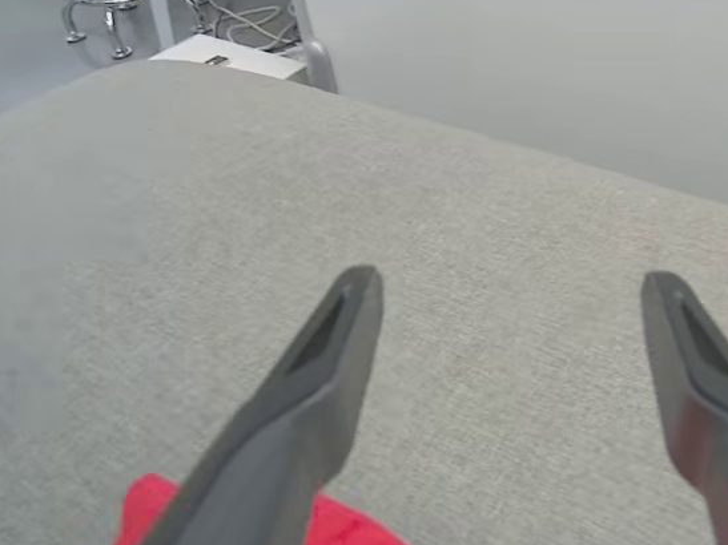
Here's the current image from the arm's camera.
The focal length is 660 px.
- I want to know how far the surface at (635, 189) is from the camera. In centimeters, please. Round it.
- 42 cm
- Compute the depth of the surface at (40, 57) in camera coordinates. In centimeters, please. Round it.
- 184 cm
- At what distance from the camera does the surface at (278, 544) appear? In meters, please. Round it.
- 0.07 m
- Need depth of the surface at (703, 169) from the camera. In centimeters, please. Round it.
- 59 cm
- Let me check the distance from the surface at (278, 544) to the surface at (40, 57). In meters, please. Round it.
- 2.04 m
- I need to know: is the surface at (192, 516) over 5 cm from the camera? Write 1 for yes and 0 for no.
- 1
